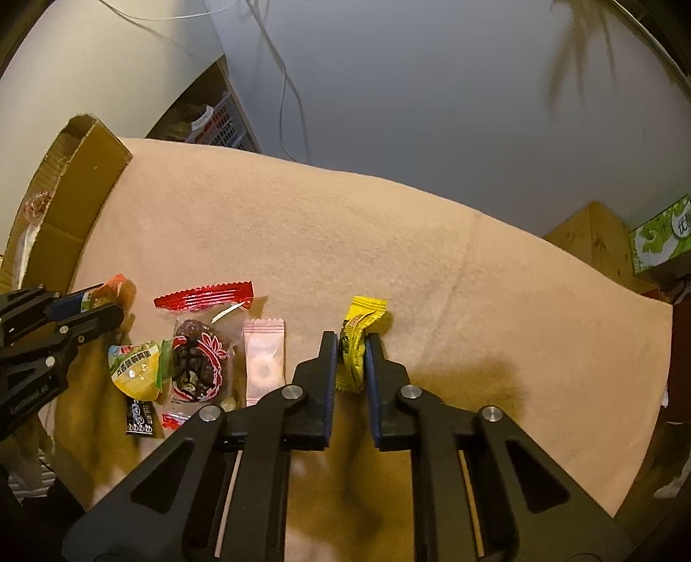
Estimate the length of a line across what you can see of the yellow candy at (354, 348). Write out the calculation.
Physical size ≈ 4.6 cm
Opposite edges: (342, 391), (370, 297)
Apparent size = √((370 - 342)² + (391 - 297)²) = 98 px
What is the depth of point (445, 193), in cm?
68.6
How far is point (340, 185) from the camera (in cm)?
15.4
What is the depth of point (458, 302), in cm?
13.2
